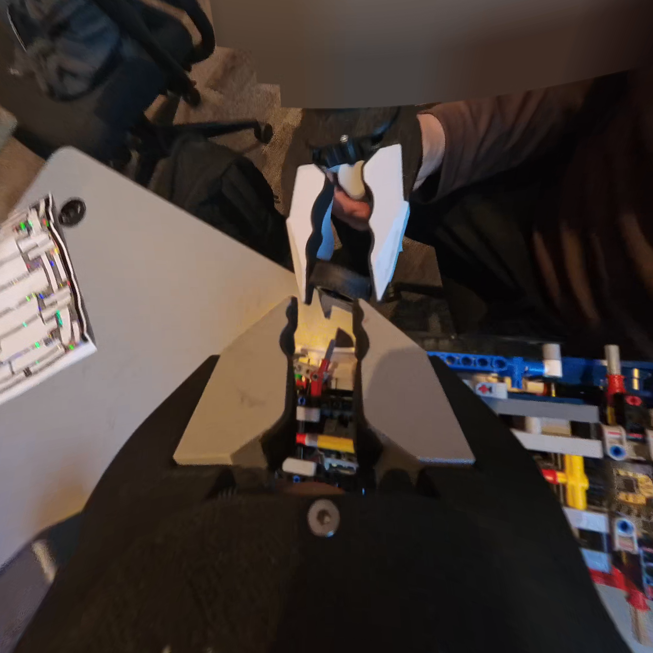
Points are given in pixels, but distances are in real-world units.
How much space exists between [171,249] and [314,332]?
0.557 feet

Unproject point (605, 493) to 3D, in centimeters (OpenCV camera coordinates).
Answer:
(13.4, 8.0, 13.2)

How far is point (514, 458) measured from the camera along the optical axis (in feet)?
0.21

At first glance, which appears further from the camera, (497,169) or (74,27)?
(74,27)

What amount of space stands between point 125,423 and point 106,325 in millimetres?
98

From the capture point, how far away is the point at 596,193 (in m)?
0.23

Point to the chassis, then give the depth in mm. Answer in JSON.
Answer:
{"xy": [325, 417], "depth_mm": 188}

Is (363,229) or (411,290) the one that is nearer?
(363,229)

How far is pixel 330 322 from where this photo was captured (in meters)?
0.24

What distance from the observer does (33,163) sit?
1.24 m

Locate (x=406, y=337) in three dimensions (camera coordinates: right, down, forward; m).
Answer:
(0.030, 0.004, 0.102)

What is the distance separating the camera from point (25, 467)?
0.860 feet

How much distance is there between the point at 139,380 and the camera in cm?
25.8

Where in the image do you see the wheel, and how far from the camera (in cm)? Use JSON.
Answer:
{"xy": [339, 282], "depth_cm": 16.8}

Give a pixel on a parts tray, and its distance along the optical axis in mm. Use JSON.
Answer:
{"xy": [35, 300], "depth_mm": 289}

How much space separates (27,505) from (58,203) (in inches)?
12.19

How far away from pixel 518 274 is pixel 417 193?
16.1 centimetres

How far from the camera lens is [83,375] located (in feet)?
0.88

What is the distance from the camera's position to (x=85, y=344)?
0.886 feet

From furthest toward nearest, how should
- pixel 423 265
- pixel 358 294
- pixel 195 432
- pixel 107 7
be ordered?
pixel 423 265
pixel 107 7
pixel 358 294
pixel 195 432
